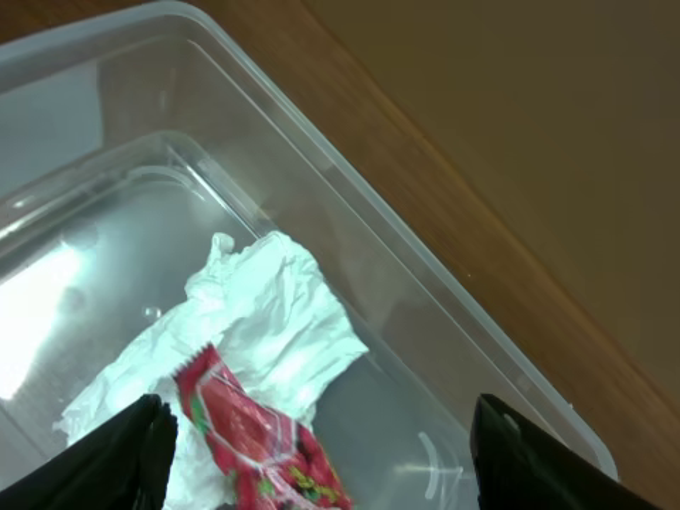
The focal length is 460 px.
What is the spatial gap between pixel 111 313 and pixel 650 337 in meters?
0.40

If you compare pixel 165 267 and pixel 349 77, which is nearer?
pixel 165 267

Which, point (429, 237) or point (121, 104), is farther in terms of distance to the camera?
point (429, 237)

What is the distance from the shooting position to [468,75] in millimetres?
350

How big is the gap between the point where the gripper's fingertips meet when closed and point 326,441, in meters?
0.19

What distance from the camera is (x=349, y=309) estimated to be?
0.998ft

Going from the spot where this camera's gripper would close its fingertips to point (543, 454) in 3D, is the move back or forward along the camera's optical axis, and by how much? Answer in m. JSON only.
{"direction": "back", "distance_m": 0.027}

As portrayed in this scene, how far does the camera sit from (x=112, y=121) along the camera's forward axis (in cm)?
24.4

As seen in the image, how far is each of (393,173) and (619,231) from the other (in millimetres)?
174

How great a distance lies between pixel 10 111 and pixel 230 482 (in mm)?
194

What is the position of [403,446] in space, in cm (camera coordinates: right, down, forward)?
(4.0, 12.2, 29.3)

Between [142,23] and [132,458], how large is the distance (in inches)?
7.86

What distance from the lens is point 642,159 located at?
0.31 meters

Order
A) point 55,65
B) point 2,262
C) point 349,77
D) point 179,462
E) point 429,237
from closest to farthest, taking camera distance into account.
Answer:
point 55,65 < point 179,462 < point 2,262 < point 429,237 < point 349,77

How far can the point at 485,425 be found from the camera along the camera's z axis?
0.09 m

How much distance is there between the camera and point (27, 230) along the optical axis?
0.25m

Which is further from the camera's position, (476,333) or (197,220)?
(197,220)

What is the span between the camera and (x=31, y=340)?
0.23 metres

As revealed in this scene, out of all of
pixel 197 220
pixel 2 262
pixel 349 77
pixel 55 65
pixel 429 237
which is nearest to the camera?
pixel 55 65

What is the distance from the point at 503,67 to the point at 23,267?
331mm

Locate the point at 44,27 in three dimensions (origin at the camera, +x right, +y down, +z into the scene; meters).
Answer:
(-0.198, -0.152, 0.298)

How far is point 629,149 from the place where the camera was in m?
0.31

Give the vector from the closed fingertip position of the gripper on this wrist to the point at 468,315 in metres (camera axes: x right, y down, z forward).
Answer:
(0.068, -0.004, 0.138)

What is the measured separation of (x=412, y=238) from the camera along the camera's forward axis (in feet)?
0.75

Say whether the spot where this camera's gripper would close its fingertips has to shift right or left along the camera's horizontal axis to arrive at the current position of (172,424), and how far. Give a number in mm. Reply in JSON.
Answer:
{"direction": "left", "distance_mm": 32}

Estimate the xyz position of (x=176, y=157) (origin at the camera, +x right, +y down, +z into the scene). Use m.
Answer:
(-0.108, -0.064, 0.298)

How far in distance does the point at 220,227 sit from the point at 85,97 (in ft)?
0.36
